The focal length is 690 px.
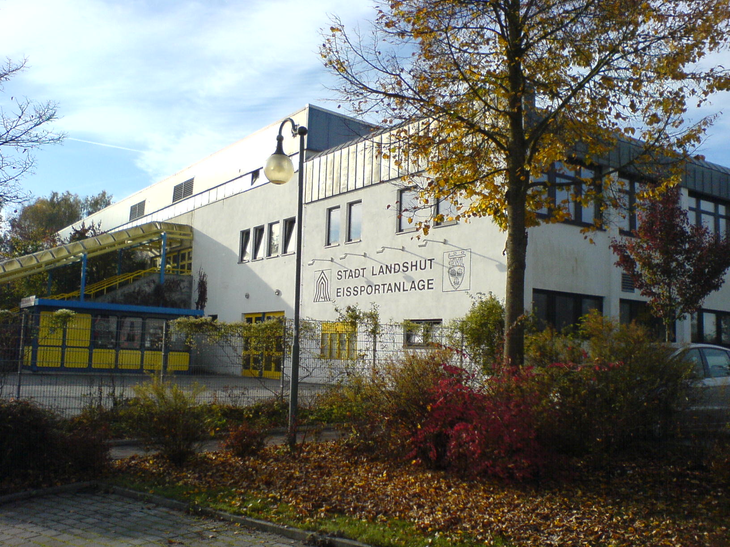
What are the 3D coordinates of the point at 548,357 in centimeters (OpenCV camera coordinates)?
(255, 116, 957)

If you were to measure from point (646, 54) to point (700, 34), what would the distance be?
72cm

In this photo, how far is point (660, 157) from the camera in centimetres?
1174

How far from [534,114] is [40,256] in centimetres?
2295

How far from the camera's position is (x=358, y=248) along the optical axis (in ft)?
71.9

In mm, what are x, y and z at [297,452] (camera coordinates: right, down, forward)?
(-955, 2518, 9719)

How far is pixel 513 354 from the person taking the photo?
30.4 feet

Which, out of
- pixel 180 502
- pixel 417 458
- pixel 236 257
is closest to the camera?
pixel 180 502

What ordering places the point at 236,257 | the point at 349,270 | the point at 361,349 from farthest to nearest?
the point at 236,257
the point at 349,270
the point at 361,349

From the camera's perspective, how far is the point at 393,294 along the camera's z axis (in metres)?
20.5

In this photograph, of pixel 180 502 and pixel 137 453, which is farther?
pixel 137 453

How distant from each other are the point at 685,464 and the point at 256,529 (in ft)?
15.5

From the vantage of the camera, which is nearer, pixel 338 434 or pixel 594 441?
pixel 594 441

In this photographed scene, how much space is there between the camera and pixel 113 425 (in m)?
11.0

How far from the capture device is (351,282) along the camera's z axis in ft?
72.3

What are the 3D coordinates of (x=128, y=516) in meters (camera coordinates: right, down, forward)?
(-2.32, 2.39, 6.77)

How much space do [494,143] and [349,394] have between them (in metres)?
4.61

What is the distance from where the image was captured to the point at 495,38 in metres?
10.4

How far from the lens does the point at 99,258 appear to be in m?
34.2

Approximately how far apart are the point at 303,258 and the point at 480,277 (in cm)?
833

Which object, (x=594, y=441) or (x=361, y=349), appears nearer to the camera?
(x=594, y=441)

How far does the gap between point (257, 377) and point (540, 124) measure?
259 inches

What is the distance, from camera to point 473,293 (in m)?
17.9
